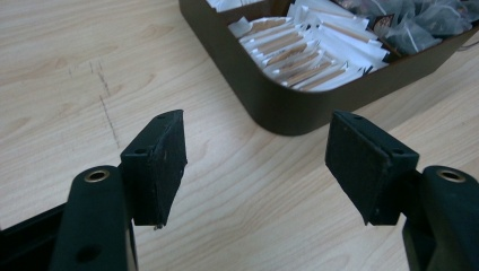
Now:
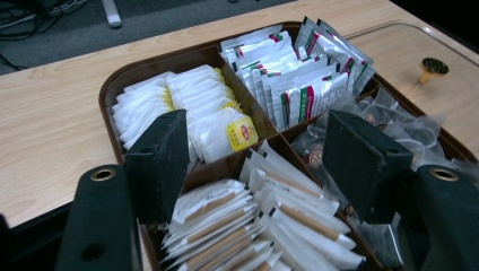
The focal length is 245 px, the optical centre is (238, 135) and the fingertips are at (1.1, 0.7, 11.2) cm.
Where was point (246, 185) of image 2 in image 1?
[293, 18]
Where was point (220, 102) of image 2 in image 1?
out of view
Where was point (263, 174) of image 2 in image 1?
[307, 8]
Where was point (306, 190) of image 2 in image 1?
[342, 15]
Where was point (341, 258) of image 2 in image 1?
[370, 52]
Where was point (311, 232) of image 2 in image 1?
[348, 37]
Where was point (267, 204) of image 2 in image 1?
[313, 23]
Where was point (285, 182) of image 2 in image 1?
[325, 12]
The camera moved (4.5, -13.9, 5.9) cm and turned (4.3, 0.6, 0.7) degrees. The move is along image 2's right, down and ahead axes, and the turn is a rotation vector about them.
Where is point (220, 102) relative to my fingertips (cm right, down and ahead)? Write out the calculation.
In image 1: out of view, so can't triangulate
Estimated depth ~ 24.7 cm
Right of the camera = (x - centre x) * depth / focal length = (220 - 238) * 24.7 / 245 = -1.8 cm
Down from the camera = (y - centre y) * depth / focal length = (102 - 135) * 24.7 / 245 = -3.3 cm
From the fingertips = (right, down, depth) - fingertips = (-1.8, -3.3, 24.7) - (1.1, 0.7, 11.2) = (-2.9, -4.0, 13.5) cm
Is that point where the fingertips would close? no
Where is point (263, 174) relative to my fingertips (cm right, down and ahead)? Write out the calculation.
In image 1: (307, 8)
Lens distortion: small
Without the rotation = (307, 8) rotated by (-4.3, -0.6, -0.7) degrees = (301, 30)
Shift in y = 30 - 174 = -144 px
Pixels from centre = 30 - 135 = -105 px
Depth = (focal length * move down - pixels from centre * move ahead) / shift = (245 * (-13.9) - (-105) * 5.9) / (-144) = (-3405.5 - (-619.5)) / (-144) = -2786 / (-144) = 19.3 cm
Right of the camera = (x - centre x) * depth / focal length = (263 - 238) * 19.3 / 245 = 2.0 cm
Down from the camera = (y - centre y) * depth / focal length = (174 - 135) * 19.3 / 245 = 3.1 cm
From the fingertips = (right, down, depth) - fingertips = (2.0, 3.1, 19.3) - (1.1, 0.7, 11.2) = (0.9, 2.4, 8.1) cm
Is that point where the fingertips would close? no
